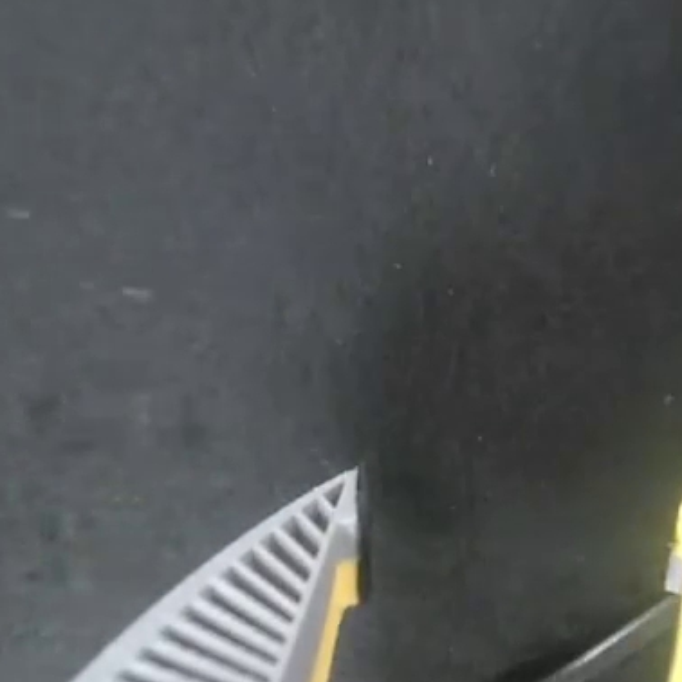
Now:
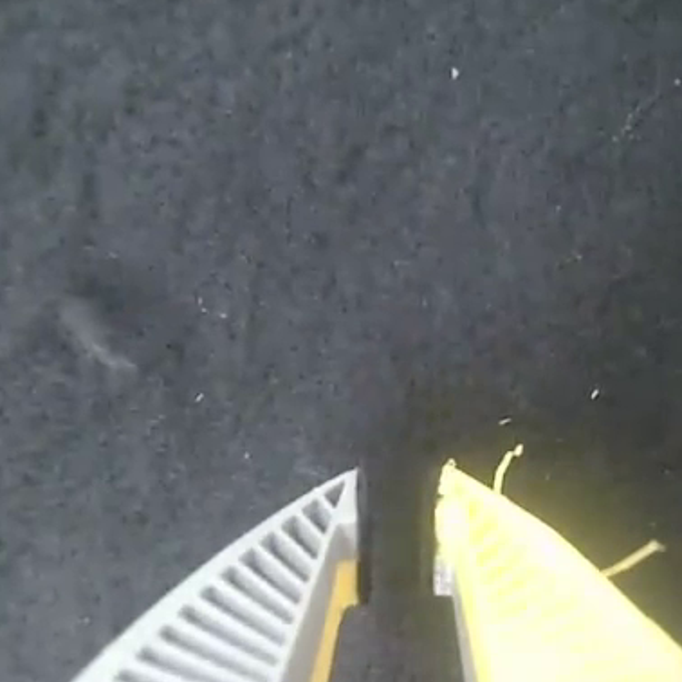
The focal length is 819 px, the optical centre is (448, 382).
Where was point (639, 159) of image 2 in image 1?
[368, 348]
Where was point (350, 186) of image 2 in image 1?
[60, 432]
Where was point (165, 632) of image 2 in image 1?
on the gripper
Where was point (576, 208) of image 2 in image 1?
[309, 410]
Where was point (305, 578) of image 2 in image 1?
on the gripper
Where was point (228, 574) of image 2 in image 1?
on the gripper
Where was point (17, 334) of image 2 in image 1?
out of view
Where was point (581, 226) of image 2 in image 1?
[319, 428]
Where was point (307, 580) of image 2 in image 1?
on the gripper
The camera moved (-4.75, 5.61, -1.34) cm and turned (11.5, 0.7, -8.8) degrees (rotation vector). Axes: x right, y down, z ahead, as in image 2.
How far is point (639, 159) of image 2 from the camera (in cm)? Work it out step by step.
In image 1: (368, 348)
Lens distortion: small
With the camera's turn undone = (368, 348) rotated by (-11.5, -0.7, 8.8) degrees = (350, 500)
Shift in y = 500 - 159 = 341 px
Pixels from centre = 500 - 382 = 118 px
Depth = (focal length * move down - pixels from centre * move ahead) / shift = (819 * 5.61 - 118 * (-1.34)) / 341 = (4594.59 - (-158.12)) / 341 = 4752.71 / 341 = 13.9 cm
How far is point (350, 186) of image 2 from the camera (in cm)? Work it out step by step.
In image 1: (60, 432)
Lens distortion: small
With the camera's turn undone = (60, 432) rotated by (-11.5, -0.7, 8.8) degrees = (21, 538)
Shift in y = 538 - 186 = 352 px
Pixels from centre = 538 - 382 = 156 px
Depth = (focal length * move down - pixels from centre * move ahead) / shift = (819 * 5.61 - 156 * (-1.34)) / 352 = (4594.59 - (-209.04)) / 352 = 4803.63 / 352 = 13.6 cm
